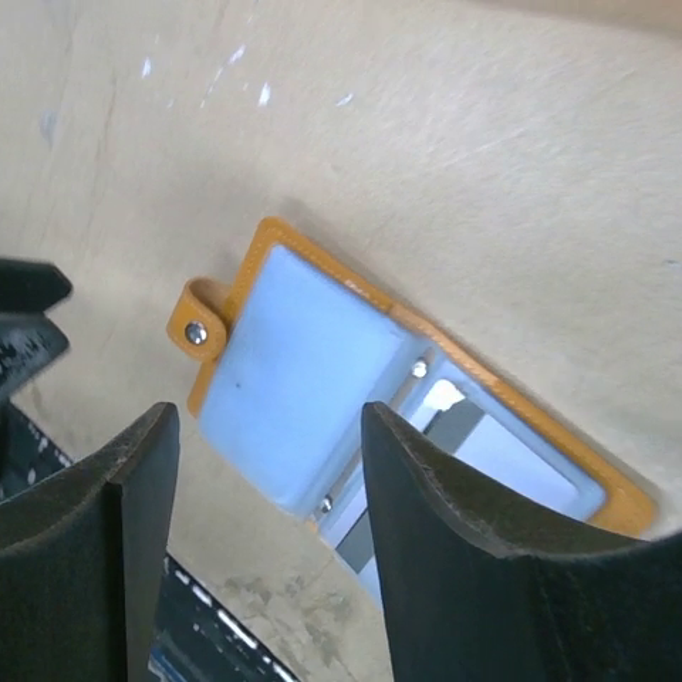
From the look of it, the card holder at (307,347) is 224 mm from the camera.
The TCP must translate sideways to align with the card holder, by 13 mm to the right.
